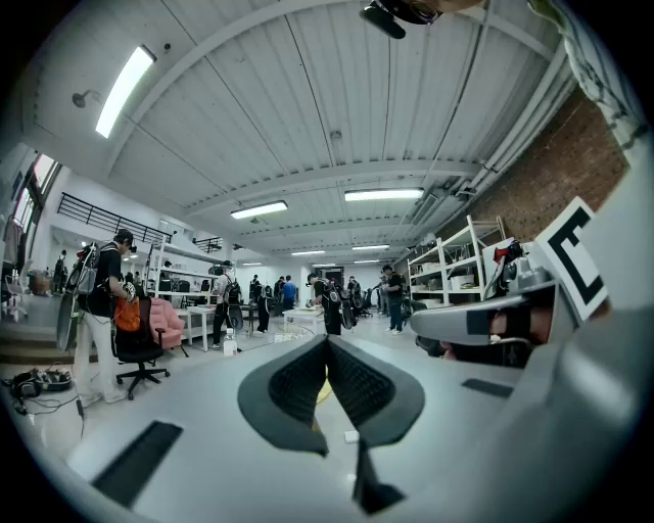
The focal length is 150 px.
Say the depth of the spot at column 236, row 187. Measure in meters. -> 2.36 m
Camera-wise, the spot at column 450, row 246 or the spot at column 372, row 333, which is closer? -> The spot at column 450, row 246
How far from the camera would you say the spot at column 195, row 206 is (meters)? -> 2.62 m
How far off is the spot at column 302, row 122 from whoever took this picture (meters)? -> 1.36 m
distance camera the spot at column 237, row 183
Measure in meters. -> 2.27 m
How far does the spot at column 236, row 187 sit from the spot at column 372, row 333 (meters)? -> 4.29 m
